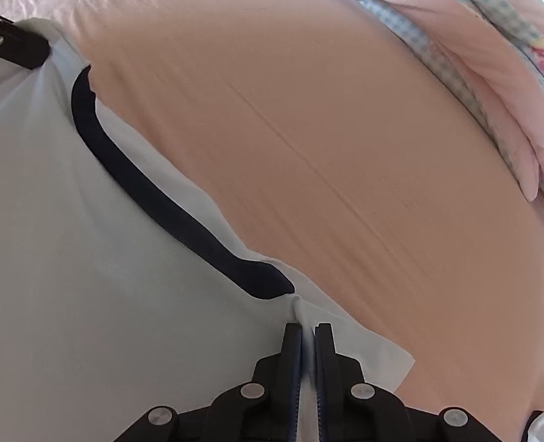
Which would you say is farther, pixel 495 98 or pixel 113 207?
pixel 495 98

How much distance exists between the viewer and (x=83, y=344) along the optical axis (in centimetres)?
10.8

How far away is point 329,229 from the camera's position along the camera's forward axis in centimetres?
21.5

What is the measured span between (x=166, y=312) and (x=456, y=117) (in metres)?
0.577

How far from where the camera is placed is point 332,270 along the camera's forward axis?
0.651 ft

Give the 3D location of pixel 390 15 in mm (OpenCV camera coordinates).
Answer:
(272, -534, 582)

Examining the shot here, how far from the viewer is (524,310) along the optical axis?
0.274m

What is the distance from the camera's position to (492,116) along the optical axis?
18.64 inches

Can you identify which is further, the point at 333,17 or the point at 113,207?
the point at 333,17

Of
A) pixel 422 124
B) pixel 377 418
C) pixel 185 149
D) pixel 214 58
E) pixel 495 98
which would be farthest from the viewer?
pixel 495 98

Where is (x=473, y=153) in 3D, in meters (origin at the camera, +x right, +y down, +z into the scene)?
(0.339, -0.126, 0.418)

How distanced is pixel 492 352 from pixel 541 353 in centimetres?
15.9

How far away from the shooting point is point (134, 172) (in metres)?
0.161

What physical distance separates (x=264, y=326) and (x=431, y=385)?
0.151 metres

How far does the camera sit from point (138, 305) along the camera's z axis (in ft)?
0.416

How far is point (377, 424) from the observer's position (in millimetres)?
56

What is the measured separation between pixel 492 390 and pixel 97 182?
36.5 cm

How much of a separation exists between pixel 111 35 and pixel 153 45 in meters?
0.058

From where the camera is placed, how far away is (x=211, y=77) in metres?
0.256

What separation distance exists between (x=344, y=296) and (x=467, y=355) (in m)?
0.142

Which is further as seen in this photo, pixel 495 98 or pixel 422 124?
pixel 495 98

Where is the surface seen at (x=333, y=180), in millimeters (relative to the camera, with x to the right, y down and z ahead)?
(50, -34, 242)

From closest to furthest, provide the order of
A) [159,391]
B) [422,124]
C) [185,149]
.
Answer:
[159,391] < [185,149] < [422,124]
